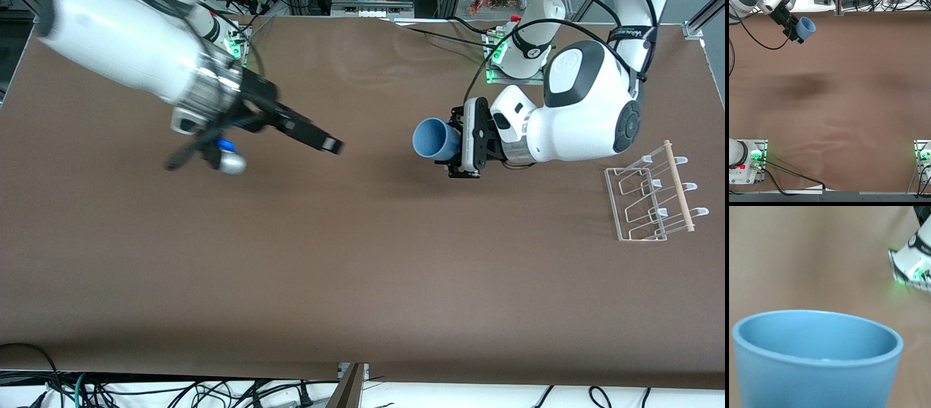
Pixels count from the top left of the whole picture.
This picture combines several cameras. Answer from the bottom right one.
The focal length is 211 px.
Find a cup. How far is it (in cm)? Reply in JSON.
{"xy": [816, 385], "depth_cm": 7.3}
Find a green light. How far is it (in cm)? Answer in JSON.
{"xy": [917, 271], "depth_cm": 88.8}
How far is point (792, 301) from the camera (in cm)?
61.3
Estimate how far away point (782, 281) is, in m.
0.634
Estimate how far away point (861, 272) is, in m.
0.800
